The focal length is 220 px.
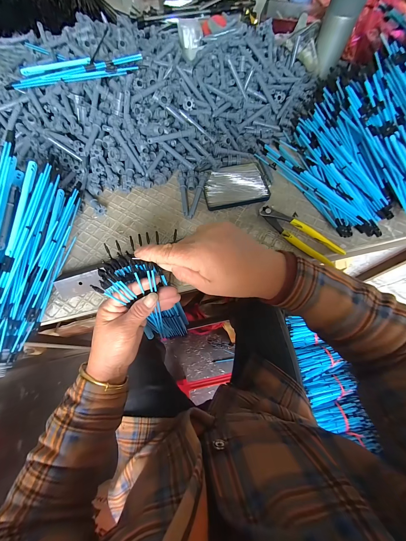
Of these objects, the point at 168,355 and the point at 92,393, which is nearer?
the point at 92,393

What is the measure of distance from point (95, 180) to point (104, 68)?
217 millimetres

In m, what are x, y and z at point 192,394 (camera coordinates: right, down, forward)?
(-0.045, 0.556, 0.967)

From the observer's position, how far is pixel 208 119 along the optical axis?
463mm

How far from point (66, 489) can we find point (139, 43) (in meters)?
0.858

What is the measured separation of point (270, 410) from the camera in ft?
1.311

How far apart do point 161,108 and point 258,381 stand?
1.944ft

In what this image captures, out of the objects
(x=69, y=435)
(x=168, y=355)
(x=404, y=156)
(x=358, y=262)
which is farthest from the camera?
(x=168, y=355)

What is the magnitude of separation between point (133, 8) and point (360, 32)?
70.9cm

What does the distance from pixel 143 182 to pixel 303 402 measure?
549 millimetres

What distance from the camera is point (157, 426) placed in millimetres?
426

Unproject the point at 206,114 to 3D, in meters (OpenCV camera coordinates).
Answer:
(0.007, -0.331, 0.459)

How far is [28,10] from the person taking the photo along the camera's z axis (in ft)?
1.944

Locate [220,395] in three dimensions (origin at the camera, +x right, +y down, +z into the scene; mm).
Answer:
(33, 245, 422)

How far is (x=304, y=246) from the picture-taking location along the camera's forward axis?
0.382 metres

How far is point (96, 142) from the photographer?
0.417 meters

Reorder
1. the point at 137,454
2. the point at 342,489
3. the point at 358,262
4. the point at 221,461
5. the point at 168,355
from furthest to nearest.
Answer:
1. the point at 168,355
2. the point at 358,262
3. the point at 137,454
4. the point at 221,461
5. the point at 342,489

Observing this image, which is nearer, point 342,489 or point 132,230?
point 342,489

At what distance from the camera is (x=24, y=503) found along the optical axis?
22.1 centimetres

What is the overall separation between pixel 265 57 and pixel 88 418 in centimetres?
77.2

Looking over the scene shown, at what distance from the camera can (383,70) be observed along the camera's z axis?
0.373 metres

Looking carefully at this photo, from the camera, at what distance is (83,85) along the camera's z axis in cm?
42.9

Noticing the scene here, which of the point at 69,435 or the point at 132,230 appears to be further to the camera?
the point at 132,230
